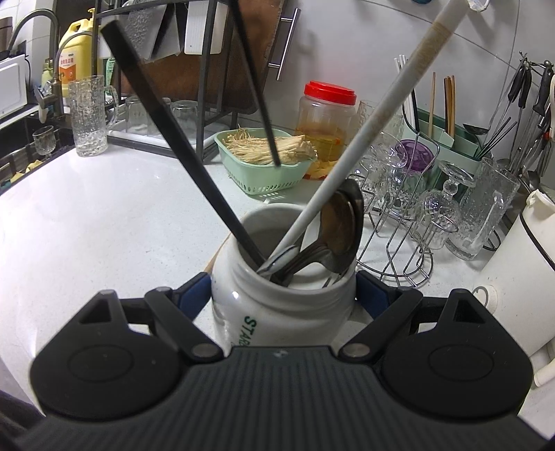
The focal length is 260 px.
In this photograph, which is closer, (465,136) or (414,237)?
(414,237)

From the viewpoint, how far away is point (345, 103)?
1.255 feet

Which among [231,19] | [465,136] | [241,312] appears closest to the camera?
[241,312]

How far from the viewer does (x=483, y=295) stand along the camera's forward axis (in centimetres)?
22.4

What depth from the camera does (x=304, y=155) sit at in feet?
1.147

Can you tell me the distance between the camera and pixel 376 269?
28.9 centimetres

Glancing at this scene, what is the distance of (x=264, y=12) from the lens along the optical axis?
0.366m

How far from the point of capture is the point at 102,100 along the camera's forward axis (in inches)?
15.01

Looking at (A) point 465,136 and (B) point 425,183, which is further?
(A) point 465,136

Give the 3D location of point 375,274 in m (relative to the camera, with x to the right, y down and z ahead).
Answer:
(0.114, 0.073, 0.286)

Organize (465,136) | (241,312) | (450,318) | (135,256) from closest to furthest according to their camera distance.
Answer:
(450,318)
(241,312)
(135,256)
(465,136)

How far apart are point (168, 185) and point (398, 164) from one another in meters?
0.326

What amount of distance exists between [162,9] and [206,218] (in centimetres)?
36.1

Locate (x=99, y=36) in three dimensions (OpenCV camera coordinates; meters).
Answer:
(-0.365, -0.357, 0.324)

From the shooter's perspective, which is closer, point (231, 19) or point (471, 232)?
point (471, 232)

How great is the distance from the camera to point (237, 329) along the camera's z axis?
10.8cm

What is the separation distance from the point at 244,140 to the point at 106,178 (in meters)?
0.244

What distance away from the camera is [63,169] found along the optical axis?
351 mm

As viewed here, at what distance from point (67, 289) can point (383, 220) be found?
41.2cm

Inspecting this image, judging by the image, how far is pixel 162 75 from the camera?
44.1 centimetres

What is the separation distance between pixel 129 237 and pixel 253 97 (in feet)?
1.031

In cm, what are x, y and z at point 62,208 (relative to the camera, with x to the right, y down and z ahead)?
(-32.2, -0.8, 27.5)

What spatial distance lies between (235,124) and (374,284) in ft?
1.647
